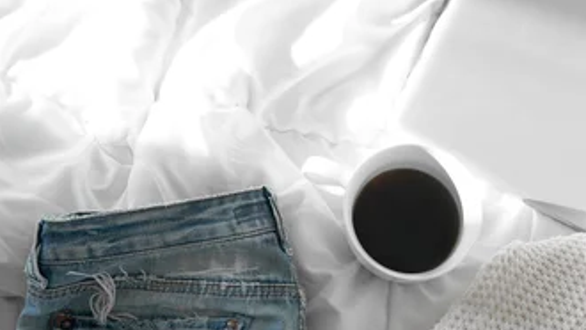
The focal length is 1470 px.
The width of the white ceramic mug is 107 millimeters.
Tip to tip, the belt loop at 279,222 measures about 56 millimeters.
